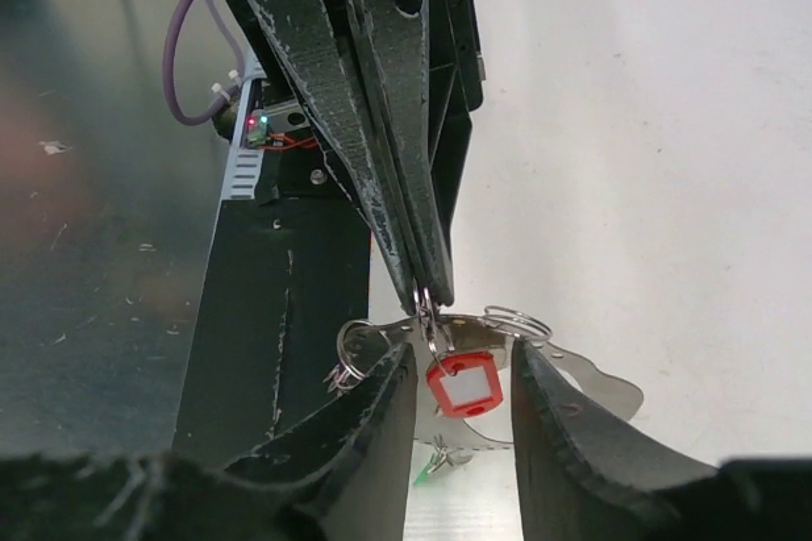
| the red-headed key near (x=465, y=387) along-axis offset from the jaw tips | 0.7 cm |
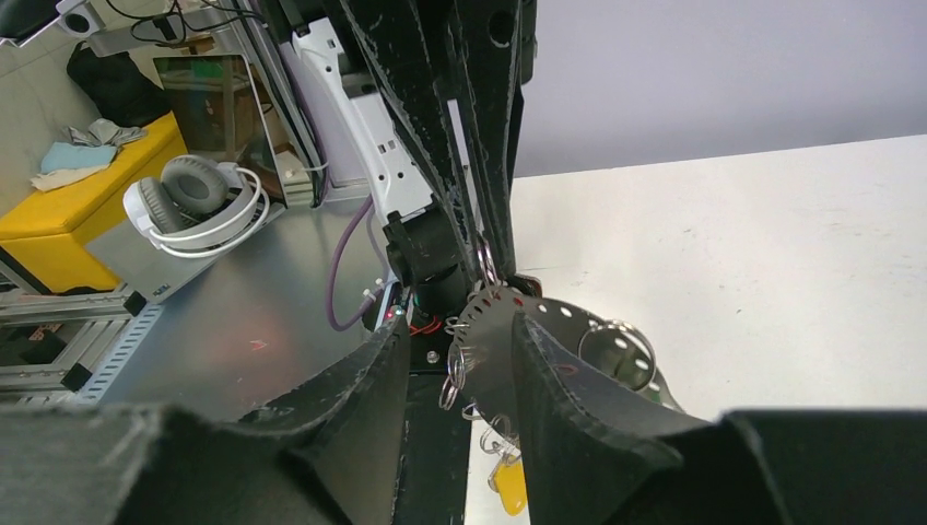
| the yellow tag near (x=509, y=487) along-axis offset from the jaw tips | 2.6 cm |
